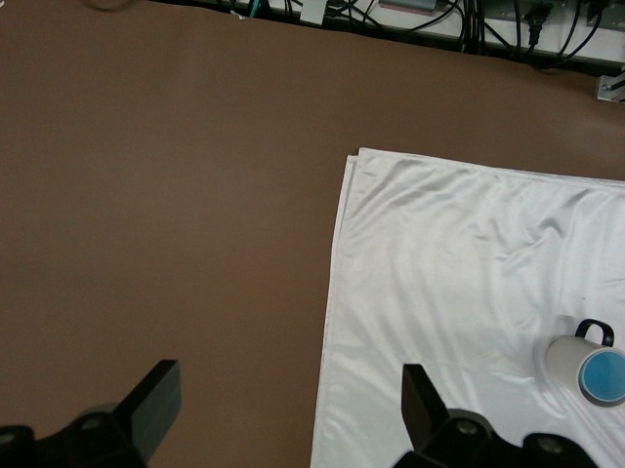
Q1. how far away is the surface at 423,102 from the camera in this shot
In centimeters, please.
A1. Around 64.3 centimeters.

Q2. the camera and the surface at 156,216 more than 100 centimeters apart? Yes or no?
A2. No.

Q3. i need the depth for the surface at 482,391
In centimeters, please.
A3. Around 64.9 centimeters.

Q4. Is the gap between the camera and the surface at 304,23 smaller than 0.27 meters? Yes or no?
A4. No.

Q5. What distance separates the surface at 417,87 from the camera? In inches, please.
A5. Around 25.3 inches.

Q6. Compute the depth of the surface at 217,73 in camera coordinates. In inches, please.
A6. Around 25.3 inches.

